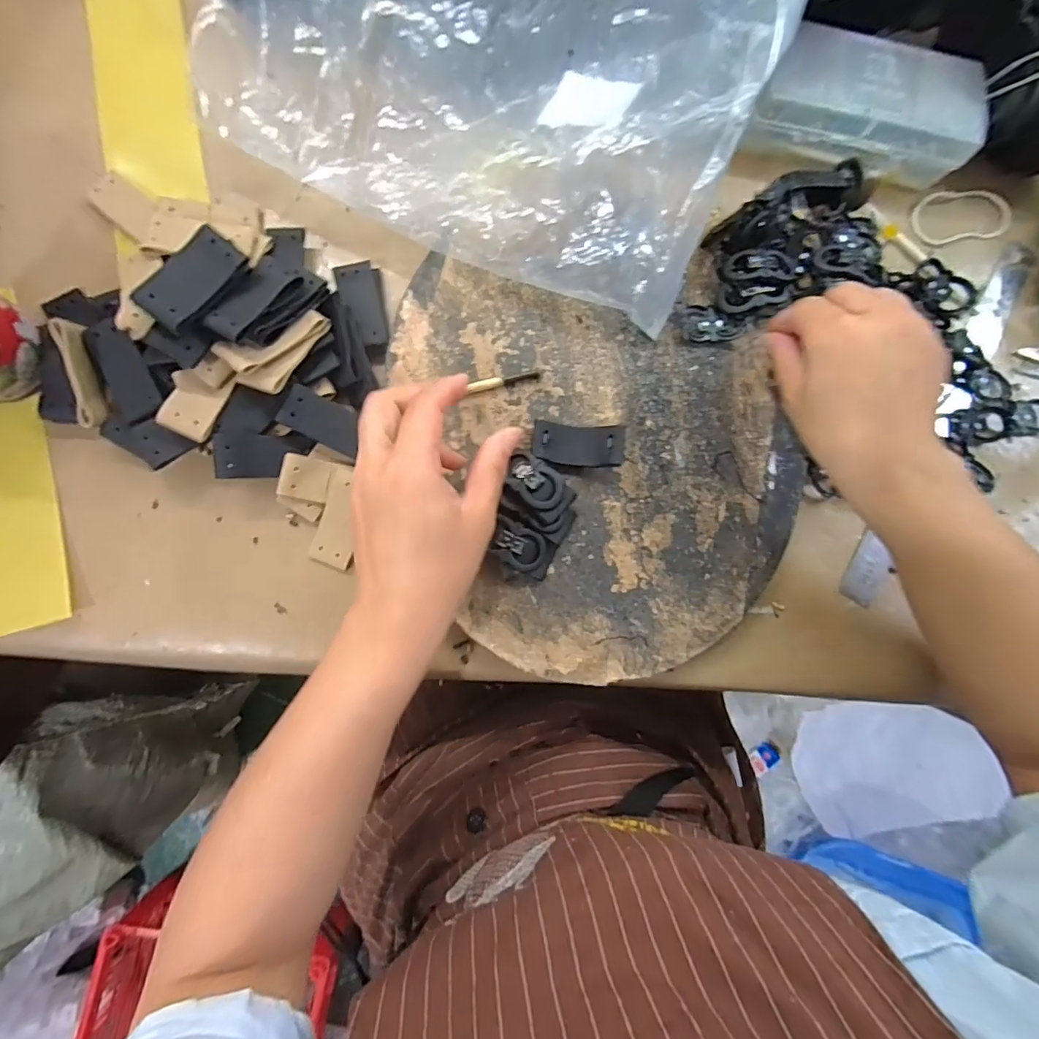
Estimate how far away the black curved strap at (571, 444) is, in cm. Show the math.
Opposite edges: (530, 442), (624, 449)
Actual size ≈ 6.0 cm
Size in the image = √((624 − 530)² + (449 − 442)²) = 94 px
Focal length ≈ 490 px
Depth = focal length × actual size / size in the image = 490 × 6.0 / 94 = 31.3 cm
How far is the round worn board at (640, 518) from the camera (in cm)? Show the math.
Opposite edges: (590, 303), (593, 685)
Actual size ≈ 25.7 cm
Size in the image = √((593 − 590)² + (685 − 303)²) = 382 px
Depth = focal length × actual size / size in the image = 490 × 25.7 / 382 = 33.0 cm
